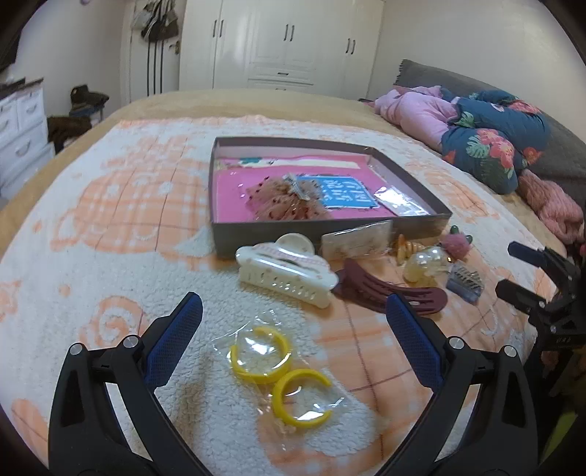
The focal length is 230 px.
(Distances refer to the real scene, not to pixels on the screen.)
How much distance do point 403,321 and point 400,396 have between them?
0.256ft

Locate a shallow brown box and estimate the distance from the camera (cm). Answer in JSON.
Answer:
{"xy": [227, 242], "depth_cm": 17.9}

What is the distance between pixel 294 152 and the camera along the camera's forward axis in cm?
37.8

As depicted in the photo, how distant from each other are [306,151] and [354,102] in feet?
5.166

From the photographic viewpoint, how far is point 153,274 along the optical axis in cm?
15.9

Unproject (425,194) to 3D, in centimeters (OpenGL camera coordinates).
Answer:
(20.7, 6.0, -30.5)

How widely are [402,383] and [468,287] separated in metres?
0.133

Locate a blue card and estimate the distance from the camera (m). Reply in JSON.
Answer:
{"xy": [344, 192], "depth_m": 0.309}

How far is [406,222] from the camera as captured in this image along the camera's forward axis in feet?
0.742

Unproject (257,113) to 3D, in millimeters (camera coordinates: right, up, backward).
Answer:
(-113, 387, -650)

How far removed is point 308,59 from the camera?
209.3 centimetres

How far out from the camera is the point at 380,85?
2268mm

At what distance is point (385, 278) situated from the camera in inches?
7.83

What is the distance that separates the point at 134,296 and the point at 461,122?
1.057m

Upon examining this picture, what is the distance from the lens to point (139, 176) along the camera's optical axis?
0.882 feet

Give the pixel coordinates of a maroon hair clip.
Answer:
(388, 289)

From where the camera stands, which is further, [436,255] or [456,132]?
[456,132]

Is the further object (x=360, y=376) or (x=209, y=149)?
(x=209, y=149)

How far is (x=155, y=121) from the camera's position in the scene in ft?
1.675

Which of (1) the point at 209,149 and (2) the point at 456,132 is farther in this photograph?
(2) the point at 456,132
